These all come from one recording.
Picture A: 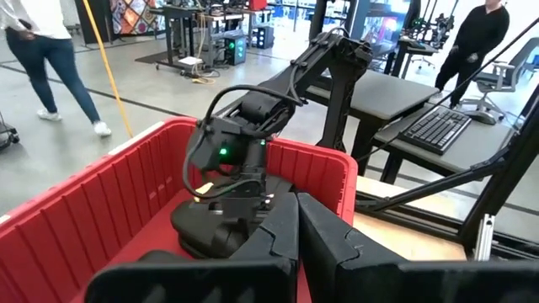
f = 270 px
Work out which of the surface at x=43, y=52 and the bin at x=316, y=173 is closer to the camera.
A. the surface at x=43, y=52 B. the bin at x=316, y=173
B.
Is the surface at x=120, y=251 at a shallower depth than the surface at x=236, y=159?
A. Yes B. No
B.
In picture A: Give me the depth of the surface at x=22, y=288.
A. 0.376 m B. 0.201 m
A.
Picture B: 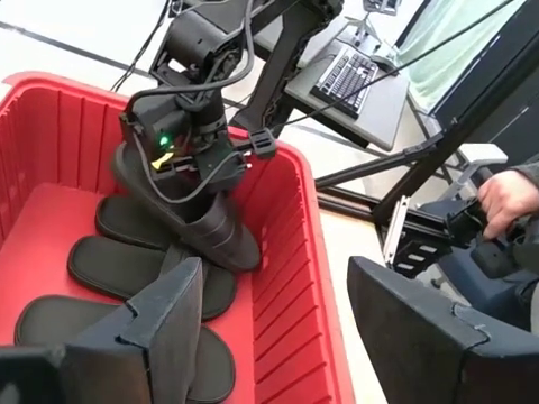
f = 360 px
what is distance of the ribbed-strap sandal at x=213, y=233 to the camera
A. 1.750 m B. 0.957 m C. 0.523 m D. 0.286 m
C.
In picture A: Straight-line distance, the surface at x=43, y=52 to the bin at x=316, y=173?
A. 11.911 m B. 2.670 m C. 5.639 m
B.
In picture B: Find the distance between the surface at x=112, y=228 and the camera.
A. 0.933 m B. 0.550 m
B.
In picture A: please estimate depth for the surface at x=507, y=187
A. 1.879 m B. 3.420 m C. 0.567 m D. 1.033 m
C.
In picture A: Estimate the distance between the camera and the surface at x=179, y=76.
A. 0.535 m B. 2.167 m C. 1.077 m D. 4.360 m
D.
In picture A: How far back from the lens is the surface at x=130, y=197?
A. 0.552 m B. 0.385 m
A.
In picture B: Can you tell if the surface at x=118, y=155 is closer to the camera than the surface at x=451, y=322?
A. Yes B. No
B.
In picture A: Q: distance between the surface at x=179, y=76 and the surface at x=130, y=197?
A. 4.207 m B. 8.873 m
A.
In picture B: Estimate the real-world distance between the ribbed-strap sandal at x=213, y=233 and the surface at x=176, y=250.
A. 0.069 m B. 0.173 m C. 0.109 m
A.
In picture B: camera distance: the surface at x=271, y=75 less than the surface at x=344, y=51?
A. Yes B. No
A.
